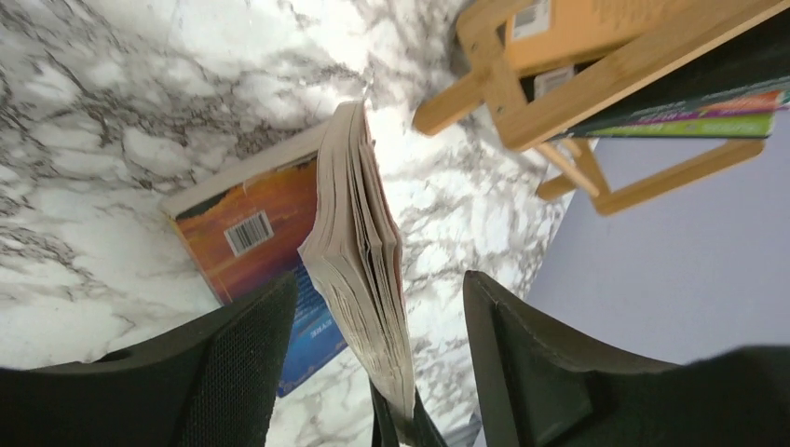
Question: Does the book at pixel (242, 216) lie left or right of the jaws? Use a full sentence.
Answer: To line up with the book at pixel (242, 216), the gripper must shift left.

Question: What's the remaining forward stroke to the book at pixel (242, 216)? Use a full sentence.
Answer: Looking down the gripper's axis, the fingertips are behind the book at pixel (242, 216) by 0.097 m.

